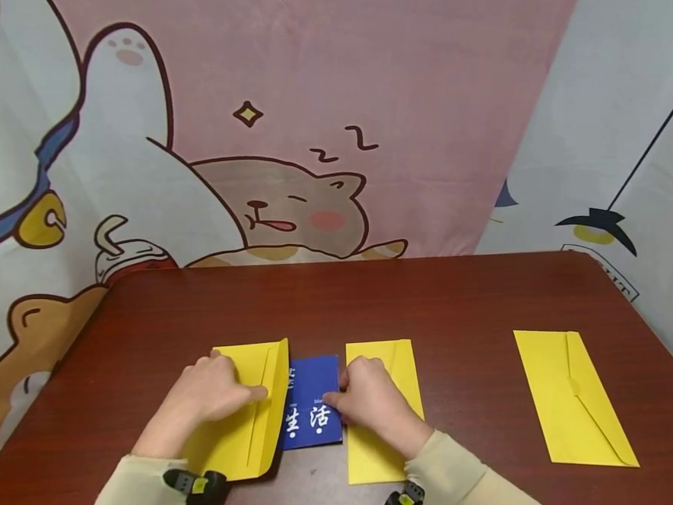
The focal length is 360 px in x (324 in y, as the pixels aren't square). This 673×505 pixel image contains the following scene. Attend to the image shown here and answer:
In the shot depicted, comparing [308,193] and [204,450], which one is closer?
[204,450]

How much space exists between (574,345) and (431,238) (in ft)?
1.074

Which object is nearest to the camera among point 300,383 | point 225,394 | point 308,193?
point 225,394

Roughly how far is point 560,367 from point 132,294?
2.592 feet

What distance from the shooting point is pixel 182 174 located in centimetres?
61.2

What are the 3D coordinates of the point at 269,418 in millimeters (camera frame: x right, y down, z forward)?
(-91, 254, 507)

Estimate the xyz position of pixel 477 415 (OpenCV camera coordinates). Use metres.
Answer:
(0.202, 0.259, 0.494)

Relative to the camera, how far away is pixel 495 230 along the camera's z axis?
2.307ft

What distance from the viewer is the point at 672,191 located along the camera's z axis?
0.529 m

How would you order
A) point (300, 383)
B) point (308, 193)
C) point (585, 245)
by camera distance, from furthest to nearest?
point (585, 245) → point (308, 193) → point (300, 383)

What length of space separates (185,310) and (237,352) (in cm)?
16.0

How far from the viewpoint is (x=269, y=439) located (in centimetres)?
47.4

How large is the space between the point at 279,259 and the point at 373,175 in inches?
11.55

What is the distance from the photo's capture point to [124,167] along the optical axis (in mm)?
601

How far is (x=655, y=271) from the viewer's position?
581mm

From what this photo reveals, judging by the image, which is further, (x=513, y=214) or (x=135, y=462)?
(x=513, y=214)

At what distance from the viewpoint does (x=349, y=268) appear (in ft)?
2.519

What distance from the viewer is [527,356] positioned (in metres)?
0.556

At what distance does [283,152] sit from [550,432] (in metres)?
0.594

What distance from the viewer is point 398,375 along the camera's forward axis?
54.7cm

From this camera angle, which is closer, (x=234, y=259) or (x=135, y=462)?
(x=135, y=462)

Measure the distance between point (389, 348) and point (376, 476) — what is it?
0.194 metres

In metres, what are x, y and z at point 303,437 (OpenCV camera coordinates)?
(-0.043, 0.279, 0.495)
